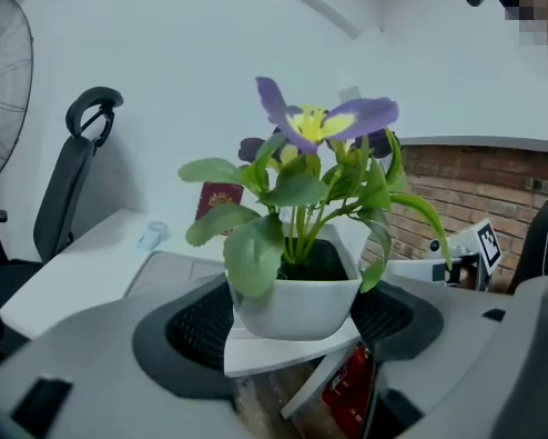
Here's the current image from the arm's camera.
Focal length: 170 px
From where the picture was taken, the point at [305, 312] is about 0.070 m away.
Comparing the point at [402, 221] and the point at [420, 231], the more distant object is the point at [402, 221].
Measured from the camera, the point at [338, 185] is 0.078 m away.
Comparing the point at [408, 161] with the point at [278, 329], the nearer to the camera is the point at [278, 329].
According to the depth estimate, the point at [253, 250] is 0.067 m from the camera.
